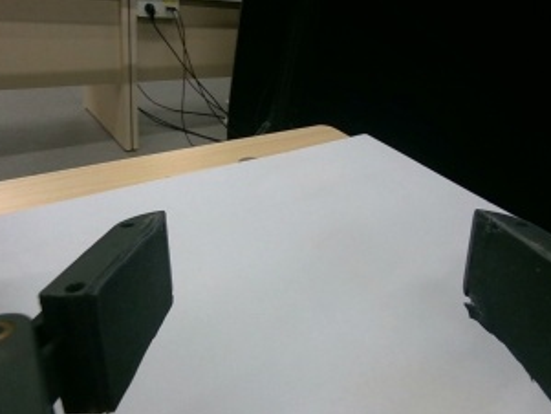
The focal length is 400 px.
* **camera-to-spot at (x=187, y=306) distance:** 347 millimeters
* **the spot at (x=33, y=198) depth from viewpoint:** 459 millimeters
* **range to the spot at (x=279, y=81):** 1524 millimeters
* **the spot at (x=368, y=248) → the spot at (x=279, y=81) length:** 1191 millimeters
* **range the spot at (x=187, y=306) to the spot at (x=213, y=321):** 27 millimeters
* **the spot at (x=279, y=317) distance to camera:** 353 millimeters
* **3D distance between the spot at (x=33, y=198) and the spot at (x=279, y=317):** 317 millimeters
